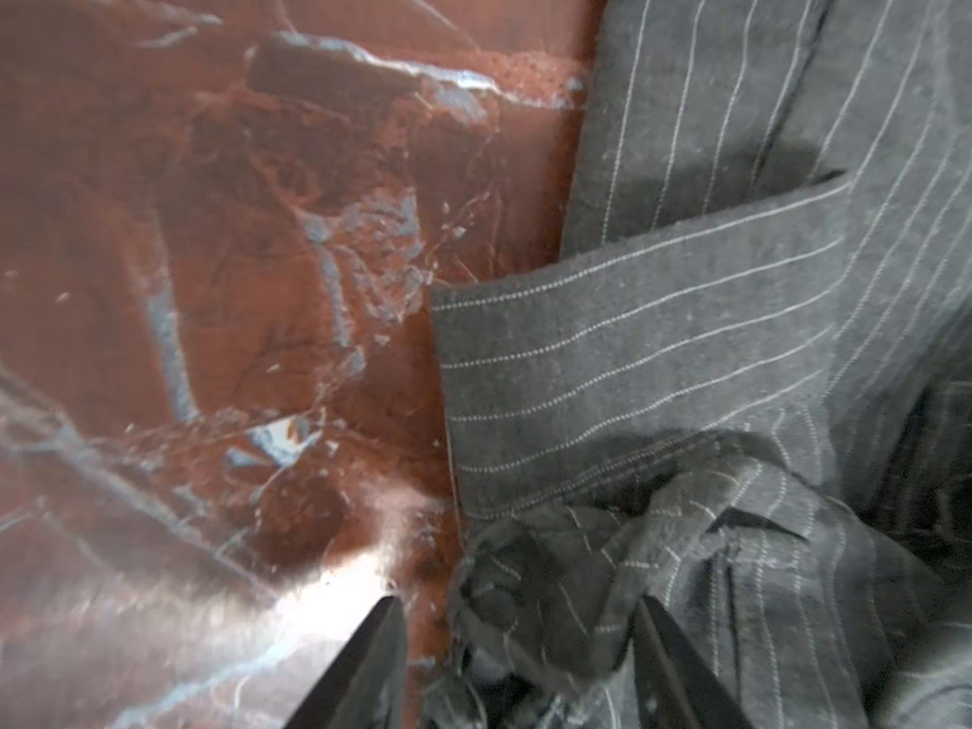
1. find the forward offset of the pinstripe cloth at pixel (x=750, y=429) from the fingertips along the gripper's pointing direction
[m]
I'd say 0.037m.
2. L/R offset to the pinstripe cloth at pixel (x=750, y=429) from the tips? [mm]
Around 61mm to the right.
